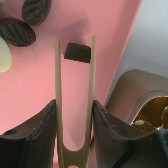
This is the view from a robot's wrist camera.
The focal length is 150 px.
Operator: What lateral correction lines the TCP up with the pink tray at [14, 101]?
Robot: Should be 79 mm left.
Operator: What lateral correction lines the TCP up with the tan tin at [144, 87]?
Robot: Should be 72 mm right.
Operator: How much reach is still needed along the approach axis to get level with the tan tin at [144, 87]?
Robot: Approximately 15 mm.
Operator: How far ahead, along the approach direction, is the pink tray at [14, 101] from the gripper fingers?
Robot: Roughly 27 mm.
